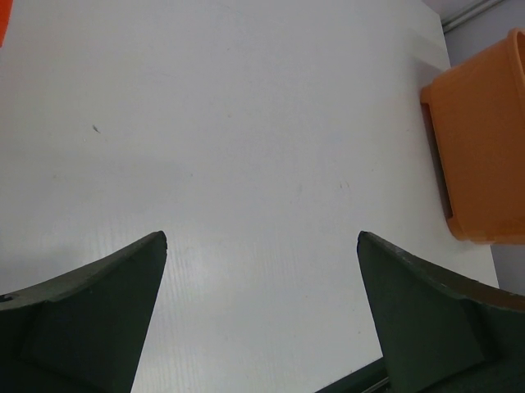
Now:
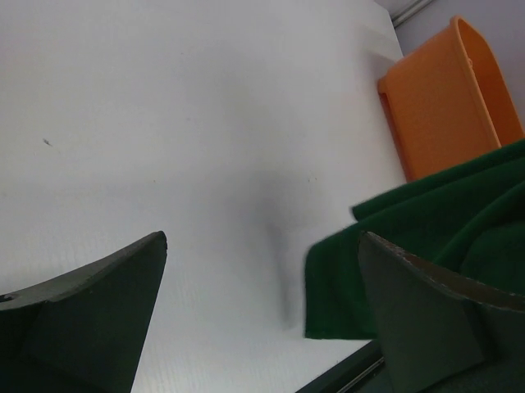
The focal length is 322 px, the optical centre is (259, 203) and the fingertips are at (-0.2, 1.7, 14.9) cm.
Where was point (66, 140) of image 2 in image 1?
[113, 128]
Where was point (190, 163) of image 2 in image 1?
[225, 159]
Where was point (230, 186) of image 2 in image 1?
[261, 185]
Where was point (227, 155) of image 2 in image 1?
[262, 153]
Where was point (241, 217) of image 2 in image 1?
[270, 216]
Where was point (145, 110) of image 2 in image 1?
[187, 105]
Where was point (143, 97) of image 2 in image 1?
[186, 92]
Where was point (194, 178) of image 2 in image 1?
[228, 174]
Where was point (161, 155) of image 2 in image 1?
[198, 149]
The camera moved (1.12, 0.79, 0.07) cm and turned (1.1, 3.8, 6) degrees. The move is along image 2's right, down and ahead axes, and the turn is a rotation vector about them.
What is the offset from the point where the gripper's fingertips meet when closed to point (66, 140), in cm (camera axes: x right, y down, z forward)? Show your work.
In image 1: (113, 128)
Lens distortion: small
With the camera's turn undone = (113, 128) rotated by (-1.1, -3.8, -6) degrees = (80, 149)
Disparity in x = 80 - 66 = 14 px
Pixels from centre = 80 - 259 = -179 px
Depth = (focal length × move right - pixels from centre × move ahead) / disparity = (322 × 1.12 - (-179) × 0.07) / 14 = (360.64 - (-12.53)) / 14 = 373.17 / 14 = 26.7 cm
Right of the camera = (x - centre x) × depth / focal length = (66 - 259) × 26.7 / 322 = -16.0 cm
Down from the camera = (y - centre y) × depth / focal length = (140 - 203) × 26.7 / 322 = -5.2 cm
From the fingertips = (right, down, depth) - fingertips = (-16.0, -5.2, 26.7) - (-0.2, 1.7, 14.9) = (-15.8, -6.9, 11.8) cm
Is that point where the fingertips would close? no
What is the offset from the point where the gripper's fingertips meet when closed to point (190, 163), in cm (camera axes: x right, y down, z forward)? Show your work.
In image 1: (225, 159)
Lens distortion: small
With the camera's turn undone = (225, 159) rotated by (-1.1, -3.8, -6) degrees = (199, 170)
Disparity in x = 199 - 190 = 9 px, too small to triangulate
Depth by eye ≈ 32.9 cm
Right of the camera = (x - centre x) × depth / focal length = (190 - 259) × 32.9 / 322 = -7.0 cm
Down from the camera = (y - centre y) × depth / focal length = (163 - 203) × 32.9 / 322 = -4.1 cm
From the fingertips = (right, down, depth) - fingertips = (-7.0, -4.1, 32.9) - (-0.2, 1.7, 14.9) = (-6.8, -5.8, 18.0) cm
Is that point where the fingertips would close? no
